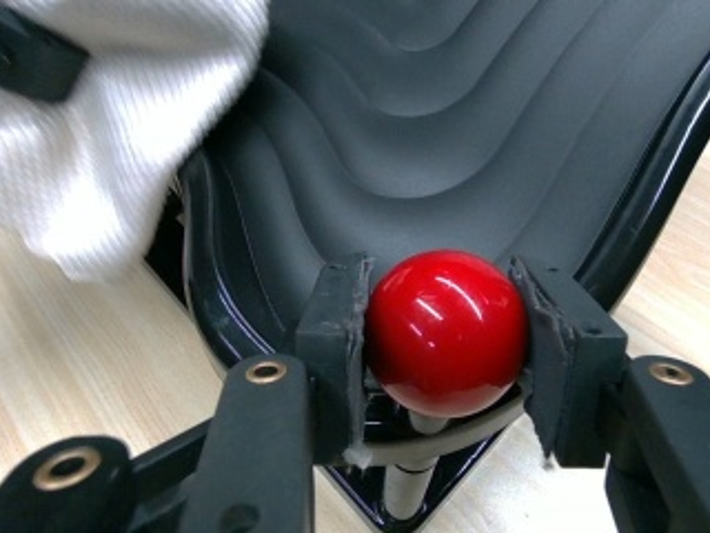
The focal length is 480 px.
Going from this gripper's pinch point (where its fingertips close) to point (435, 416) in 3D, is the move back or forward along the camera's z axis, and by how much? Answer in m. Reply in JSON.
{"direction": "back", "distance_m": 0.024}

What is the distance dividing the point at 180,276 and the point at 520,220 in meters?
0.205

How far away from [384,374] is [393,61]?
0.402 feet

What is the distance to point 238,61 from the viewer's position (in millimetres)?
167

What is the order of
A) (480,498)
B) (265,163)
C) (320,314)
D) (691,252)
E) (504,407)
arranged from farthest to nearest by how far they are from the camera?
(691,252) > (480,498) > (265,163) > (504,407) > (320,314)

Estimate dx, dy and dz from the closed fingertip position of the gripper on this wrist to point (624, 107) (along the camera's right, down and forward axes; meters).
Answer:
(0.051, -0.048, 0.007)

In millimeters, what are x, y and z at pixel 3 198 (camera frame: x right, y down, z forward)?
(-127, -25, 185)

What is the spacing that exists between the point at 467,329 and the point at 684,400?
0.034 metres

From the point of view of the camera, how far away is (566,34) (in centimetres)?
14.4

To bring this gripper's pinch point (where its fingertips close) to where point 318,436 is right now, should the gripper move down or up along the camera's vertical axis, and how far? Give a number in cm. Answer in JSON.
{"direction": "down", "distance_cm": 2.0}

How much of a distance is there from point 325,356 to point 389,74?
0.126 meters

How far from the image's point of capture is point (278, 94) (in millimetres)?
183

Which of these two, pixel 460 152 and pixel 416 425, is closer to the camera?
pixel 416 425

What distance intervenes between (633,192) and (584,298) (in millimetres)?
42

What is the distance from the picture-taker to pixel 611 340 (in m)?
0.069

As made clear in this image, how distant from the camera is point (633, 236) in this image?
0.103 meters

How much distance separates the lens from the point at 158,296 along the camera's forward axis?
26.9 cm

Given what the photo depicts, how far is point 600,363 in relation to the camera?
0.230ft

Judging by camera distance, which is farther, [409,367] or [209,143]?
[209,143]

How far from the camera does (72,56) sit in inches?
6.31

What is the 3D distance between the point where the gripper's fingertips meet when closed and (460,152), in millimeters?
60

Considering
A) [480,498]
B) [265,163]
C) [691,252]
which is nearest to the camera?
[265,163]

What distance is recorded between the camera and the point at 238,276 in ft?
0.428

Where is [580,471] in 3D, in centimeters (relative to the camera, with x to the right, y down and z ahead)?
(10.0, 9.1, 20.6)

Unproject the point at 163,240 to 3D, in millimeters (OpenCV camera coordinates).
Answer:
(-111, -15, 290)

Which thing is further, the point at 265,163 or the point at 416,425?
the point at 265,163

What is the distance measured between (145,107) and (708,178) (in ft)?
1.224
